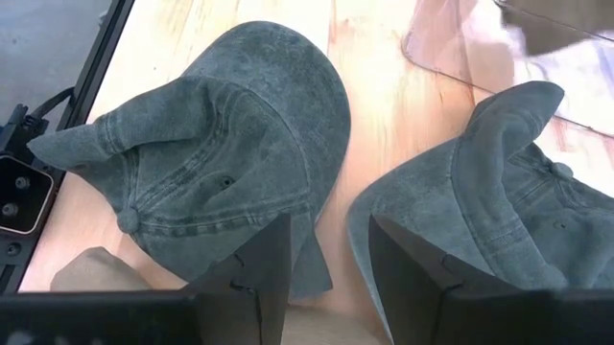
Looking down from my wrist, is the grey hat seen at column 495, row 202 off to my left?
nope

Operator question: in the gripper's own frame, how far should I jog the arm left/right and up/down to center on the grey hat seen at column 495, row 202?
10.8 centimeters to the right, 3.0 centimeters down

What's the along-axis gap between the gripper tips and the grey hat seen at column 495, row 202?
approximately 8.1 centimeters

